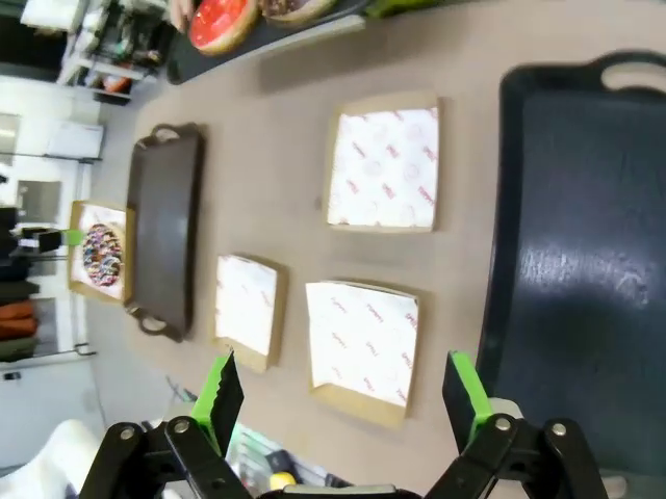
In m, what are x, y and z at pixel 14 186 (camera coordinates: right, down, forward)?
(-3.205, -0.719, 2.744)

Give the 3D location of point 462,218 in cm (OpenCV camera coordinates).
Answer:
(12.7, -3.9, 35.7)

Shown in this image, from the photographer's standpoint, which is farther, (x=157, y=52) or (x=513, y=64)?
(x=157, y=52)

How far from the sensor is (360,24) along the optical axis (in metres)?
0.424

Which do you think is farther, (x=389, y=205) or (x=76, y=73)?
(x=76, y=73)

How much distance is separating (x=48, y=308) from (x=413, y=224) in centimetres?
403.9

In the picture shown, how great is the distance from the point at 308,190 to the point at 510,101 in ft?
0.873

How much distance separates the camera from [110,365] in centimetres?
298.5

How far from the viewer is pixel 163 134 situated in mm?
688

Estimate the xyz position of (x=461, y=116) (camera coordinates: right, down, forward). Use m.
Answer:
(0.131, -0.145, 0.354)

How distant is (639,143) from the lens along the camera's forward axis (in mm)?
246

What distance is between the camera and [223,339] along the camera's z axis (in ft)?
1.827

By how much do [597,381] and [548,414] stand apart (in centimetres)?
5.7

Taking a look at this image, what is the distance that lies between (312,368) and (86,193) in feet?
13.263

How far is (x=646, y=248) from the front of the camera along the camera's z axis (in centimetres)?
24.7

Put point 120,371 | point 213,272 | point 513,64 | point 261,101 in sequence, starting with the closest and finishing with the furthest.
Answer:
point 513,64, point 261,101, point 213,272, point 120,371

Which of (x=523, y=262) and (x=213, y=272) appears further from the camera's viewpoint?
(x=213, y=272)

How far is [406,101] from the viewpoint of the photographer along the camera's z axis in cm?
38.8

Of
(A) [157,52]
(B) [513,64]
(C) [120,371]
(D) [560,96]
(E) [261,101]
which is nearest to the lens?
(D) [560,96]

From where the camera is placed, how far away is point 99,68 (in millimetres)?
2165

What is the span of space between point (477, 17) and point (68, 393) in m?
4.336

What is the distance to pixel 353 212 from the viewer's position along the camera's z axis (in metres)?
0.431

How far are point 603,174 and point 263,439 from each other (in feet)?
2.504
